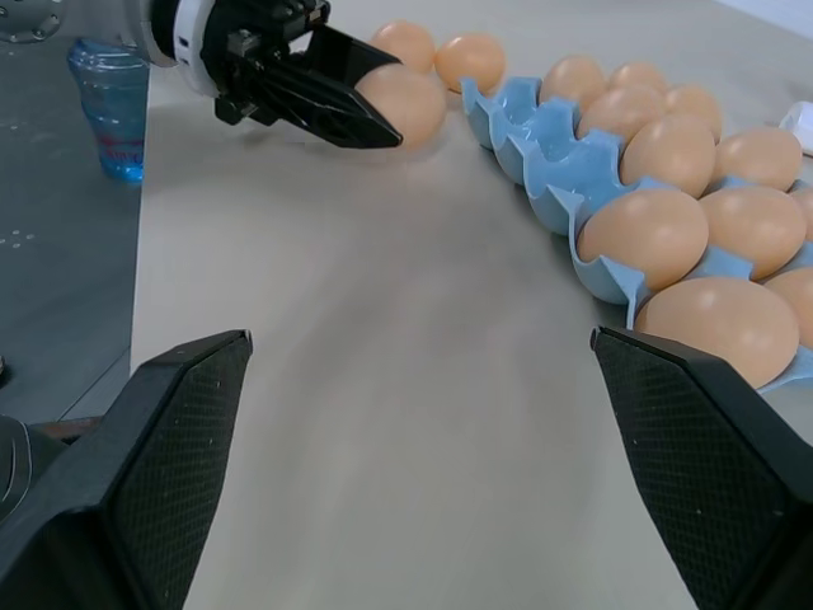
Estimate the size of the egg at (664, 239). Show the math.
Actual size ≈ 4.2 cm
Edges: (599, 212), (702, 255)
Apparent size = √((702 − 599)² + (255 − 212)²) = 112 px
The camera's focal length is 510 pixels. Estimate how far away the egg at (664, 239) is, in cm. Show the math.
Depth = focal length × actual size / apparent size = 510 × 4.2 / 112 = 19.1 cm
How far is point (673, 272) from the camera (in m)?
0.192
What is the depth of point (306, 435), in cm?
15.9
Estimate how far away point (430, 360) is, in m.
0.186
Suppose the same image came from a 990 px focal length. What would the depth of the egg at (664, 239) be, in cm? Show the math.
Depth = focal length × actual size / apparent size = 990 × 4.2 / 112 = 37.1 cm
